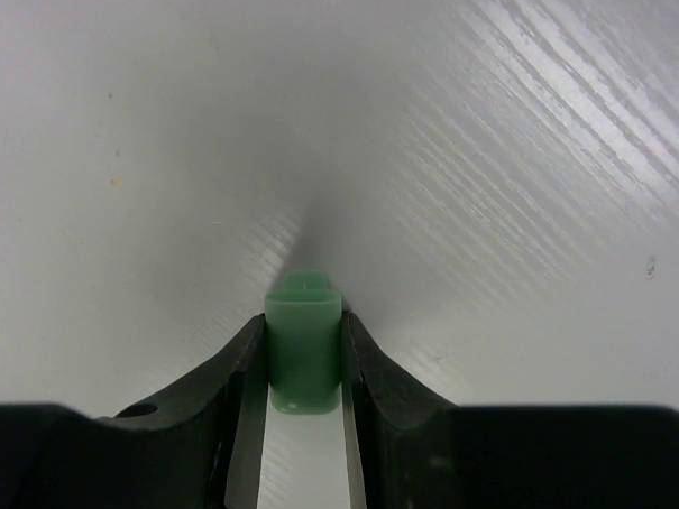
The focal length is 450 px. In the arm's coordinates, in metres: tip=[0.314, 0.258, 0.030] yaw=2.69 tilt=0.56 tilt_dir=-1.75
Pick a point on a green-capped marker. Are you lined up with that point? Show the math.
Green-capped marker: pixel (303, 313)
Spot straight below the gripper: (306, 322)
Offset right in the picture ~ 0.002 m
Offset up in the picture ~ 0.010 m
Picture right, in the arm's axes = (cos(yaw), sin(yaw)) = (cos(2.69), sin(2.69)) = (-0.900, 0.436)
Picture up, in the arm's axes = (-sin(yaw), cos(yaw)) = (-0.436, -0.900)
Move = offset right * picture right + offset up * picture up = 0.002 * (-0.900, 0.436) + 0.010 * (-0.436, -0.900) = (-0.006, -0.008) m
Goal = tip + move = (0.314, 0.258) + (-0.006, -0.008) = (0.308, 0.250) m
Length of the move = sqrt((-0.006)**2 + (-0.008)**2) = 0.010 m
Lined up (within 0.02 m)? 0.010 < 0.02, so yes
